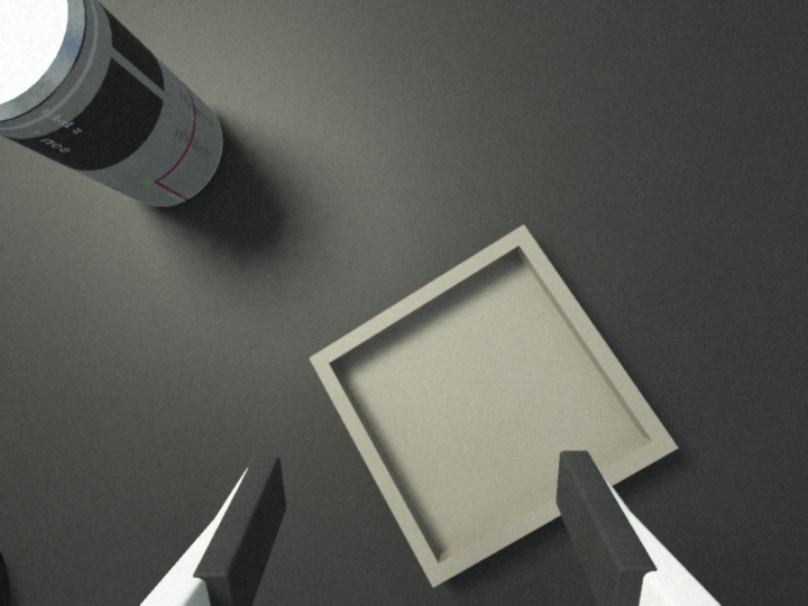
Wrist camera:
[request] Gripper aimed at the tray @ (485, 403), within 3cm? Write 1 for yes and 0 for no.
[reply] 0
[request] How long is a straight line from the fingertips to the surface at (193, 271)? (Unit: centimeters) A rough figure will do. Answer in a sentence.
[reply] The Euclidean distance from the gripper fingertips to the surface at (193, 271) is 21cm.
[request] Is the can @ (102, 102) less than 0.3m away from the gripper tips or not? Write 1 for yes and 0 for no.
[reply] 1
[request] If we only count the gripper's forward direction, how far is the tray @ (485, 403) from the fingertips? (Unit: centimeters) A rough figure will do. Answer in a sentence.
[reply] In the pointing direction, the distance still to close between the jaws and the tray @ (485, 403) is 10cm.
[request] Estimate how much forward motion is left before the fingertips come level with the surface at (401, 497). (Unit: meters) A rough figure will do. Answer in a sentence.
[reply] The axial distance from the jaws to the surface at (401, 497) is 0.07m.
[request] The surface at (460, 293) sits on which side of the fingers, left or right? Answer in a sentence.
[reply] To grasp the surface at (460, 293), the jaws have to slide right.
